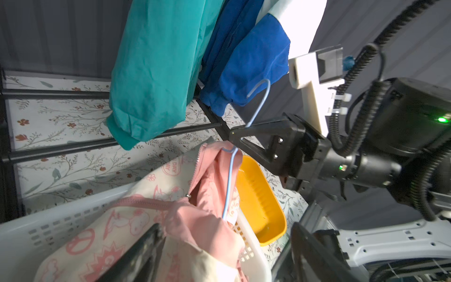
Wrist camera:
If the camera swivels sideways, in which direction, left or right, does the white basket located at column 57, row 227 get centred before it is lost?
left

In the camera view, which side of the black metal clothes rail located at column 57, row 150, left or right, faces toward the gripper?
right

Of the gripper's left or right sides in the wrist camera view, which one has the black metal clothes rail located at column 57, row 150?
left

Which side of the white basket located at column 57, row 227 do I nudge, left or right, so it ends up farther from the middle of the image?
right

